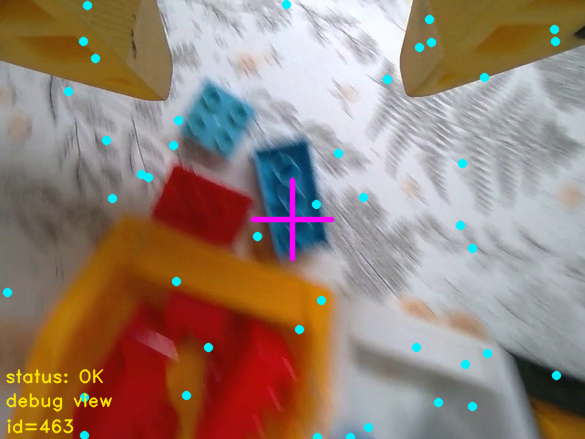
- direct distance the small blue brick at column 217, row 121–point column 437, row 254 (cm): 16.7
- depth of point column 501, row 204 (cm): 24.8
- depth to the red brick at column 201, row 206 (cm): 19.5
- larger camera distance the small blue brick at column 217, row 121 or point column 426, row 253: point column 426, row 253
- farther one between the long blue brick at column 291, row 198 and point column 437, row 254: point column 437, row 254
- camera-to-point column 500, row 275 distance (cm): 25.5
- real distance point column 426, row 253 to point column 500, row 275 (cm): 6.1
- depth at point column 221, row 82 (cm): 20.9
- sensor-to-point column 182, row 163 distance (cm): 21.1
